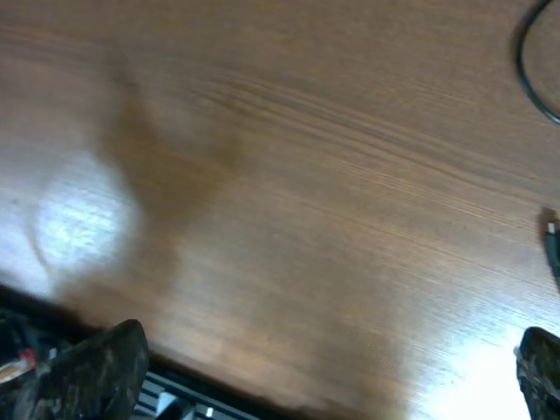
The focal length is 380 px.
Query: Find the distance between the plug near 555,239 and the camera.
Result: 344 millimeters
Query: Which side would I find the plug near 555,239 on relative to my fingers, left or right?
Result: Right
